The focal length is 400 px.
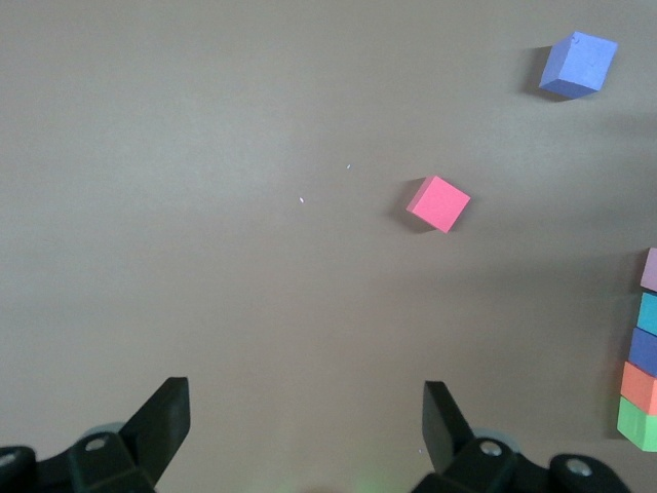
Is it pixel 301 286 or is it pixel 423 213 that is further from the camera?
pixel 301 286

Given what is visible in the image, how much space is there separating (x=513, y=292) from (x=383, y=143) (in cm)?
31.8

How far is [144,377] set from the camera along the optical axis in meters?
0.684

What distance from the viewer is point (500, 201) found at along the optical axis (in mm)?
619

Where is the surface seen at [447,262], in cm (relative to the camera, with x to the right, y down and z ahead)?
(18.4, 1.8, 63.6)

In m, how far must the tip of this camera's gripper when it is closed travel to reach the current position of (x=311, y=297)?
0.488

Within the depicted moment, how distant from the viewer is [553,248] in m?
0.628

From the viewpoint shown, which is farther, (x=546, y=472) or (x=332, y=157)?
(x=332, y=157)

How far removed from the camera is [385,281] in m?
0.644

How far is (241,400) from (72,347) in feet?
0.999

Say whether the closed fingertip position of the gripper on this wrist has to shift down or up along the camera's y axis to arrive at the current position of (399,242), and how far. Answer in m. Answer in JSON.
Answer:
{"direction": "up", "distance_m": 0.075}

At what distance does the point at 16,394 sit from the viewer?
695mm

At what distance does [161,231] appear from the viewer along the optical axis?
25.23 inches

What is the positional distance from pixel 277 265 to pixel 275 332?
114 millimetres

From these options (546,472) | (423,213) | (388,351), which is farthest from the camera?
(388,351)

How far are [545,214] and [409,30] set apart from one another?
0.349 meters

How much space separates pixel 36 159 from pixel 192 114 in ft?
0.867

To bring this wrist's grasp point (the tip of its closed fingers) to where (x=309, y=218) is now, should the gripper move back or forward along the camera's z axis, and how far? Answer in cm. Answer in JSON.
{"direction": "forward", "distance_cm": 46.7}

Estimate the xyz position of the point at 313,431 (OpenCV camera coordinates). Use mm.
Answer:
(-32, 316, 692)

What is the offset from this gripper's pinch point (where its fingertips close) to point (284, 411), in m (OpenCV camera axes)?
(-0.071, 0.215, 0.523)

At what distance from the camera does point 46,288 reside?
26.06 inches

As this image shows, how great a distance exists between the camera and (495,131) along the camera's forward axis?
1.977ft

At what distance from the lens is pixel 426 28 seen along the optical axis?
0.582 metres

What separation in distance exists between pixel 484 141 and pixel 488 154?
0.021m

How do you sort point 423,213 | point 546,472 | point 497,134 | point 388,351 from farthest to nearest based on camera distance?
point 388,351 > point 497,134 > point 423,213 > point 546,472

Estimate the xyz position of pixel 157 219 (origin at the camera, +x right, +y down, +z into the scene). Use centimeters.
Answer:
(-28.0, -5.1, 63.8)

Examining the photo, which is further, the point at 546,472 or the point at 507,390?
the point at 507,390
